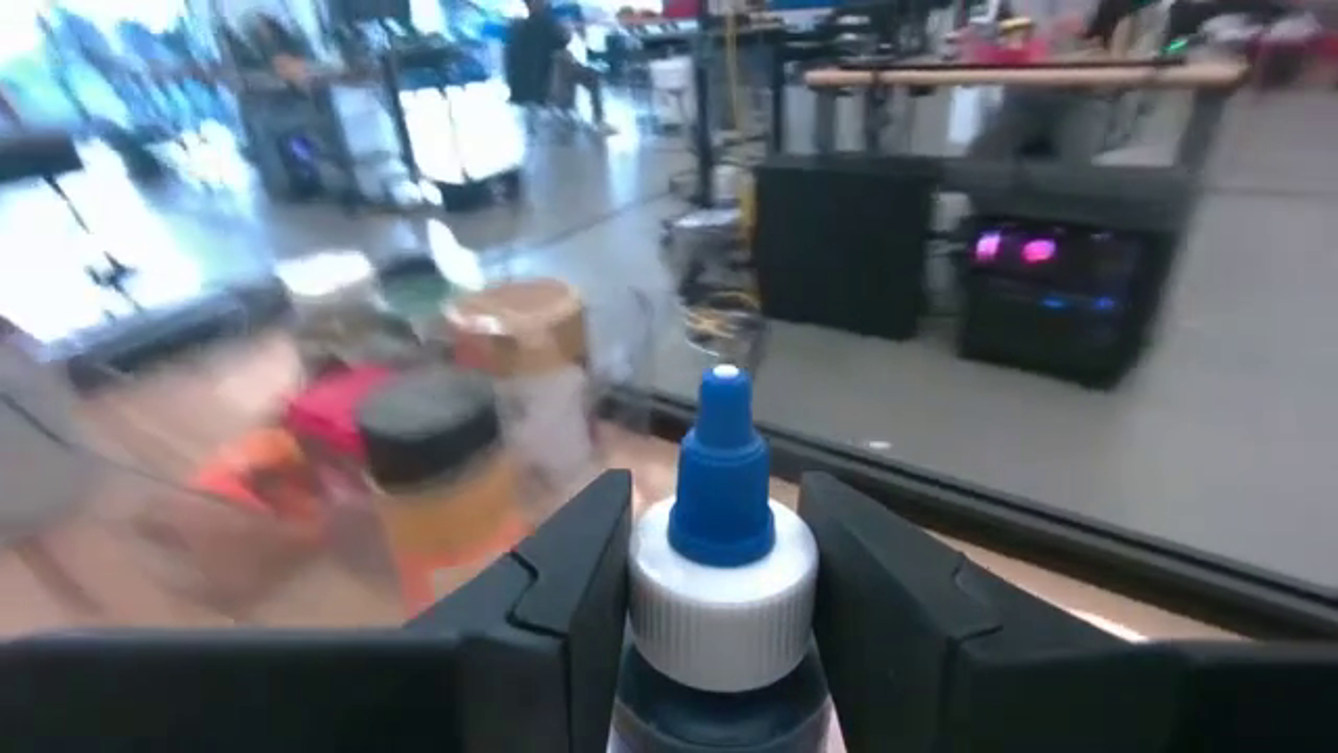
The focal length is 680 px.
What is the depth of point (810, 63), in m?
2.59
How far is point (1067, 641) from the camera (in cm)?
5.7
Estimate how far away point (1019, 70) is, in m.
1.96
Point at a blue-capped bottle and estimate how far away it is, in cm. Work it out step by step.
Location: (722, 687)
Edge pixels: (630, 559), (816, 559)
Size in the image = 816 - 630 = 186 px
Physical size ≈ 2.4 cm
Depth = focal length × physical size / size in the image = 680 × 2.4 / 186 = 8.8 cm
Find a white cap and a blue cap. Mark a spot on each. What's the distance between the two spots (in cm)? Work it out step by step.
White cap: at (722, 618), depth ≈ 8.3 cm
Blue cap: at (722, 526), depth ≈ 8.6 cm
Offset across the image ≈ 1.1 cm
Depth offset = 8.6 - 8.3 = 0.3 cm
Total distance = √(offset across the image² + depth offset²) = √(1.1² + 0.3²) = 1.1 cm
